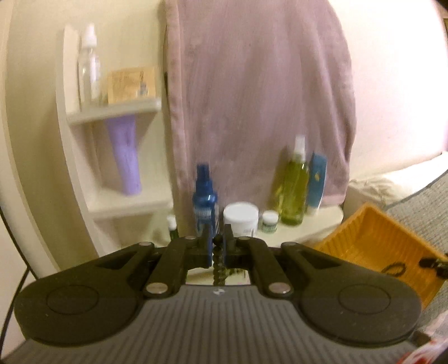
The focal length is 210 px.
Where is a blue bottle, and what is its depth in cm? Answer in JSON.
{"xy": [204, 197], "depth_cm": 30.9}
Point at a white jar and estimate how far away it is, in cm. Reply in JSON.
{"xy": [241, 215], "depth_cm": 34.2}
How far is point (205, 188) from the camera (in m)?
0.307
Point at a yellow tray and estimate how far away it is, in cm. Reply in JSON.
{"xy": [371, 240], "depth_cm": 35.3}
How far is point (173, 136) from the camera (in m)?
0.303
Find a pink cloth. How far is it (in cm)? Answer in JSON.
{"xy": [259, 74], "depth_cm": 30.5}
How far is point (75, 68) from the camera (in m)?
0.192
